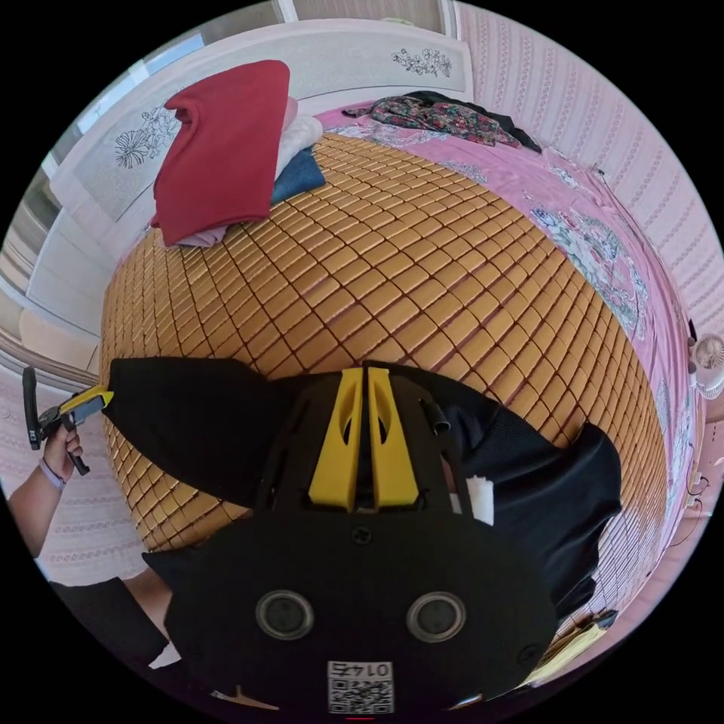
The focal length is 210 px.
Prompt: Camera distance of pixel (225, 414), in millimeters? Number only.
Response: 151

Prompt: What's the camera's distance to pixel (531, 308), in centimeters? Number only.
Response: 15.9

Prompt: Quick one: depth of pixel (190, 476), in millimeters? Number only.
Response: 139

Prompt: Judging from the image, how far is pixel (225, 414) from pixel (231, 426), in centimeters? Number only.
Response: 1.2

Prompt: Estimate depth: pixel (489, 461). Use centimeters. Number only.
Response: 12.7

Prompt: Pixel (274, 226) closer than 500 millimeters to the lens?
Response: Yes.

